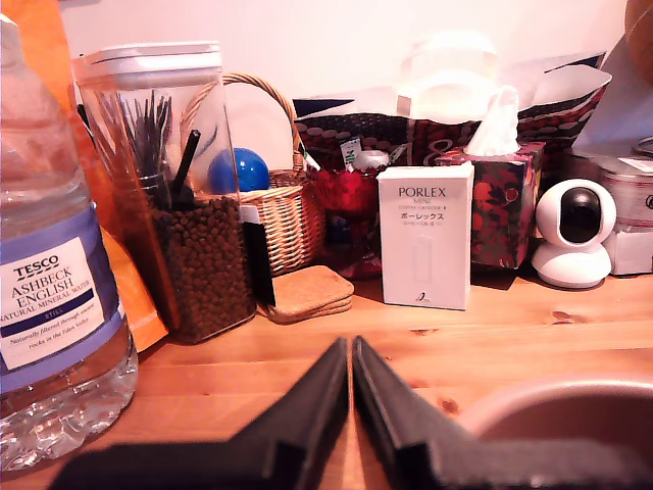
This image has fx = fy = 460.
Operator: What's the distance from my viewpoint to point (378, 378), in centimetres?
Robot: ~10.3 cm.
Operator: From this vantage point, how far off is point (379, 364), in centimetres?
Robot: ~11.1 cm.
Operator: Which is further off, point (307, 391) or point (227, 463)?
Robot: Point (307, 391).
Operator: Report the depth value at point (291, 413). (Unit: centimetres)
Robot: ~8.9 cm.
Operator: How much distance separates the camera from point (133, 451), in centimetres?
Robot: ~5.8 cm.
